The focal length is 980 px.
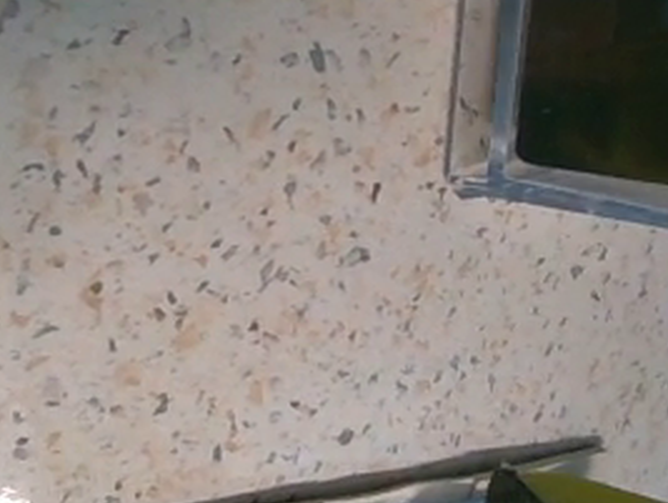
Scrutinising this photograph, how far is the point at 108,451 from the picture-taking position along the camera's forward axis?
0.500 feet

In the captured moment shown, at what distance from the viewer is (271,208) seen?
160 mm

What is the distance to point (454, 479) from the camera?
0.216 m

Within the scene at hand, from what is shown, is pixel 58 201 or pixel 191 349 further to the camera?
pixel 191 349

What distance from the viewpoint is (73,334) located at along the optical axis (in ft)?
0.463

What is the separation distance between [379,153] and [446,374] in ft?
0.181

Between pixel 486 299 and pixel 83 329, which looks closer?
pixel 83 329

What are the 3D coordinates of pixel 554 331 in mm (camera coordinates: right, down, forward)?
(49, 17, 229)

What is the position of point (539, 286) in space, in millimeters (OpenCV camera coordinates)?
(44, 7, 220)

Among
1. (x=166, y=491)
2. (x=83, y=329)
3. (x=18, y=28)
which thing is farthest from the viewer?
(x=166, y=491)

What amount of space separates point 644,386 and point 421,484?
8.6 cm

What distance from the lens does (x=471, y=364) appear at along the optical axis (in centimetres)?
21.1

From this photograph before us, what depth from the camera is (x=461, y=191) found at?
192 millimetres

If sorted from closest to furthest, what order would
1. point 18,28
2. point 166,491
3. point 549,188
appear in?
point 18,28 → point 166,491 → point 549,188

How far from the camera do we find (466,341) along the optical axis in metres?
0.207

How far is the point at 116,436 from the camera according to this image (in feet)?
0.500

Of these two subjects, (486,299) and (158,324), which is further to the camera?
(486,299)

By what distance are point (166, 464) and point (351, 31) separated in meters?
0.077

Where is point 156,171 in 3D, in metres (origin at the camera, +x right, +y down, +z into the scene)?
(-0.026, -0.012, 0.142)

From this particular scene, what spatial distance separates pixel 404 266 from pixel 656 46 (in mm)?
59

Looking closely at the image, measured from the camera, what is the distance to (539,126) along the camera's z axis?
18.5 centimetres

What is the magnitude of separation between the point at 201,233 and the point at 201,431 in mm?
35
